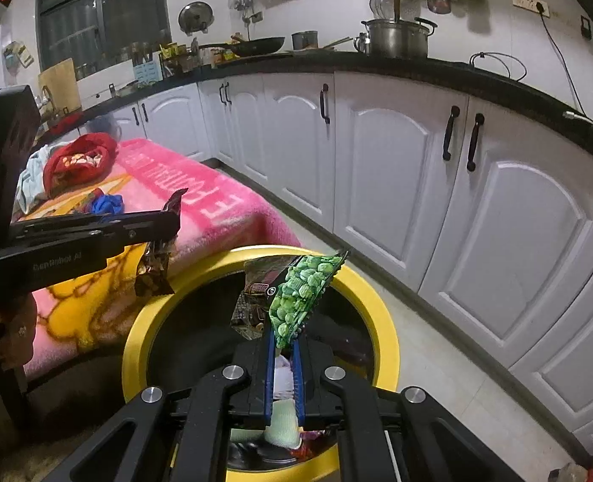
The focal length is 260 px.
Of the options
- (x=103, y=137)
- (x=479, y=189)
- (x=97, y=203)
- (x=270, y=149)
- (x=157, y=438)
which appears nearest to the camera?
(x=157, y=438)

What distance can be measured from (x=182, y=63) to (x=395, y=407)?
7.502 ft

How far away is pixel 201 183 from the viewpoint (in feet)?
1.238

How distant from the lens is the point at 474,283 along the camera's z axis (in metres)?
0.543

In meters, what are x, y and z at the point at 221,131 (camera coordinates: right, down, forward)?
(-0.441, -0.673, 1.439)

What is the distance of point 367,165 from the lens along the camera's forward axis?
699 millimetres

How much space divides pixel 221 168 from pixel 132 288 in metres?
1.712

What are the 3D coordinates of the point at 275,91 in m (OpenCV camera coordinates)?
(-0.073, -0.567, 0.866)

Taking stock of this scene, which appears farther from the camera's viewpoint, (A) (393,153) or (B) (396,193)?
(B) (396,193)

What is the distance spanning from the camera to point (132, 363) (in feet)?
0.653

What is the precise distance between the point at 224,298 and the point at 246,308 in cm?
21.3

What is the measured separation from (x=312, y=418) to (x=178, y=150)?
5.965 feet

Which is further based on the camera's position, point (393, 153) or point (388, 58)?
point (393, 153)

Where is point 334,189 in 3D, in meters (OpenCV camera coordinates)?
(0.130, -0.176, 0.874)

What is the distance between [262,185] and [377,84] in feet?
2.858

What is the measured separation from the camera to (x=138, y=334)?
22.6 centimetres

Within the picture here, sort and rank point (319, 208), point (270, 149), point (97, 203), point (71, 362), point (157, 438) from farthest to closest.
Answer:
point (270, 149)
point (319, 208)
point (97, 203)
point (71, 362)
point (157, 438)

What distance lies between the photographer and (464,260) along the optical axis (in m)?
0.548

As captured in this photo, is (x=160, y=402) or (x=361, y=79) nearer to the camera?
(x=160, y=402)

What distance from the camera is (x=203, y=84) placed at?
4.427ft

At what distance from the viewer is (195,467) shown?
0.122 feet

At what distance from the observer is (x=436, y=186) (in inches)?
21.41

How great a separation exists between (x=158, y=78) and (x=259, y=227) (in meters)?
2.077
